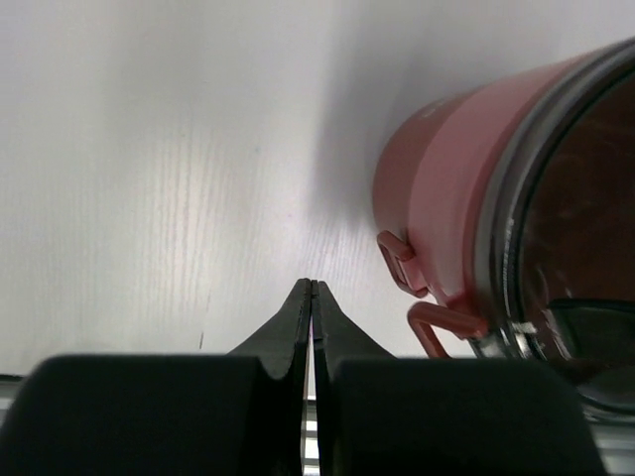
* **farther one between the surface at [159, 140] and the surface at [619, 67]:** surface at [159, 140]
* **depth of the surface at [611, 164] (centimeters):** 13.2
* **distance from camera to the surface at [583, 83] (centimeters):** 12.4
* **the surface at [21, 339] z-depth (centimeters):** 29.2
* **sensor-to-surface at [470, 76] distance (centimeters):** 29.0
